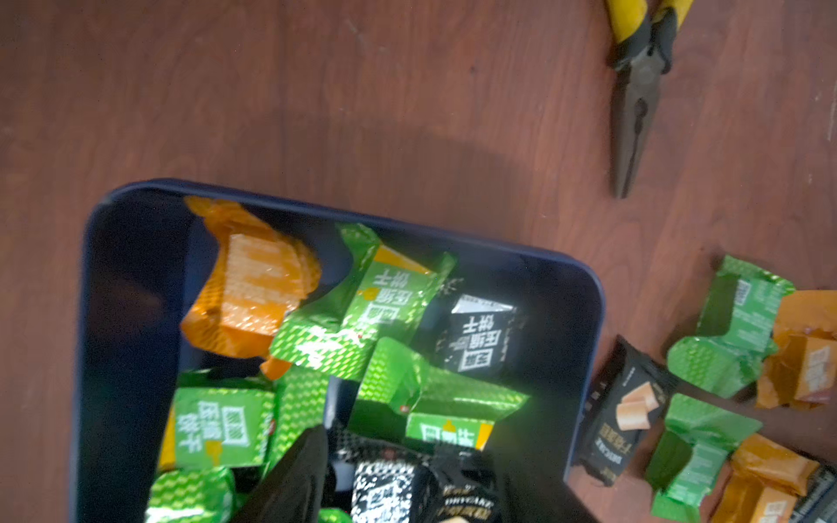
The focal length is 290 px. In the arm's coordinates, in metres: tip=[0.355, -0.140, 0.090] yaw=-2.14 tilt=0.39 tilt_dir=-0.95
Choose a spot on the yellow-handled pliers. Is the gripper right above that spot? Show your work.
Yellow-handled pliers: pixel (643, 37)
Going straight down, the gripper lands at: (398, 367)
Error right in the image ≈ 0.133 m
Error up in the image ≈ 0.158 m
Image right, in the arm's axes = (cos(yaw), sin(yaw)) = (cos(-2.14), sin(-2.14)) = (-0.539, -0.842)
Image up, in the arm's axes = (-sin(yaw), cos(yaw)) = (0.842, -0.539)
Move = error right * image right + error up * image up = 0.133 * (-0.539, -0.842) + 0.158 * (0.842, -0.539) = (0.061, -0.197) m
Goal = tip + move = (0.355, -0.140) + (0.061, -0.197) = (0.416, -0.337) m
Length of the move = sqrt(0.061^2 + (-0.197)^2) = 0.206 m
Lined up (within 0.02 m)? 0.206 >= 0.02, so no
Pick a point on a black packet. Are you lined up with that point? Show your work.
Black packet: pixel (606, 451)
Going straight down, the gripper lands at: (398, 367)
Error right in the image ≈ 0.132 m
Error up in the image ≈ -0.067 m
Image right, in the arm's axes = (cos(yaw), sin(yaw)) = (cos(-2.14), sin(-2.14)) = (-0.539, -0.842)
Image up, in the arm's axes = (-sin(yaw), cos(yaw)) = (0.842, -0.539)
Move = error right * image right + error up * image up = 0.132 * (-0.539, -0.842) + (-0.067) * (0.842, -0.539) = (-0.128, -0.075) m
Goal = tip + move = (0.355, -0.140) + (-0.128, -0.075) = (0.227, -0.215) m
Length of the move = sqrt((-0.128)^2 + (-0.075)^2) = 0.148 m
Lined up (within 0.02 m)? 0.148 >= 0.02, so no
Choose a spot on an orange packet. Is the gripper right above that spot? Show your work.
Orange packet: pixel (266, 271)
Going straight down, the gripper lands at: (398, 367)
Error right in the image ≈ -0.059 m
Error up in the image ≈ 0.044 m
Image right, in the arm's axes = (cos(yaw), sin(yaw)) = (cos(-2.14), sin(-2.14)) = (-0.539, -0.842)
Image up, in the arm's axes = (-sin(yaw), cos(yaw)) = (0.842, -0.539)
Move = error right * image right + error up * image up = -0.059 * (-0.539, -0.842) + 0.044 * (0.842, -0.539) = (0.069, 0.026) m
Goal = tip + move = (0.355, -0.140) + (0.069, 0.026) = (0.424, -0.114) m
Length of the move = sqrt(0.069^2 + 0.026^2) = 0.074 m
Lined up (within 0.02 m)? 0.074 >= 0.02, so no
